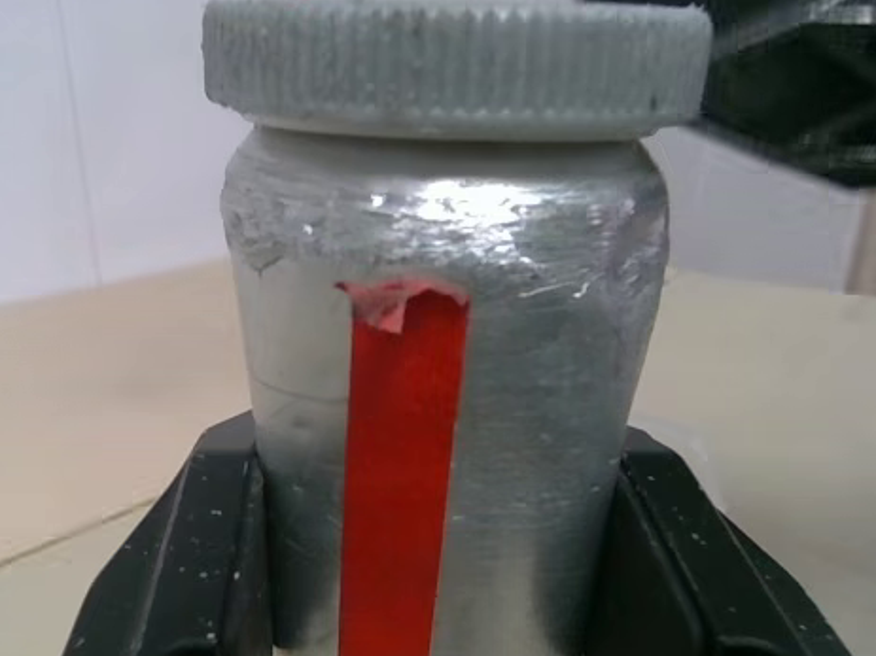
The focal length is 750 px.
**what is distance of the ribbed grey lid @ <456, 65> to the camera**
I'd say 5.5 cm.

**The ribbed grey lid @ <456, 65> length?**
around 4.2 cm

